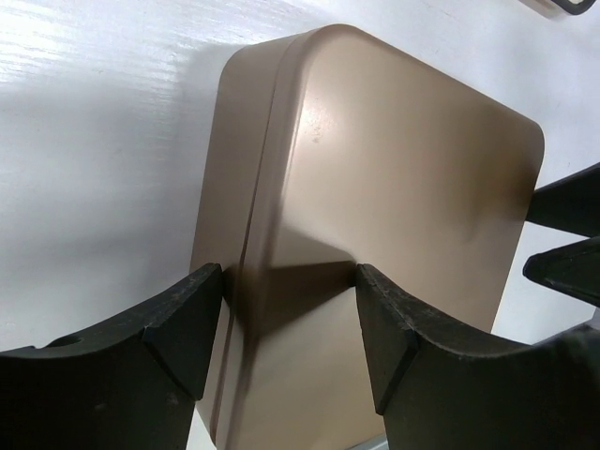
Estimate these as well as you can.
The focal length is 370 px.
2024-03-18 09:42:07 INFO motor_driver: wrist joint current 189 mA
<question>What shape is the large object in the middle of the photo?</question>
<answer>It is a rectangular box shape with rounded corners.</answer>
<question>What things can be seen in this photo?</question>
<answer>A gold-brown tin, black gripper fingers and a pale surface.</answer>
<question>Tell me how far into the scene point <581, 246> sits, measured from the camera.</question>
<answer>15.9 centimeters.</answer>
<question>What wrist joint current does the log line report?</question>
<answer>189 mA</answer>
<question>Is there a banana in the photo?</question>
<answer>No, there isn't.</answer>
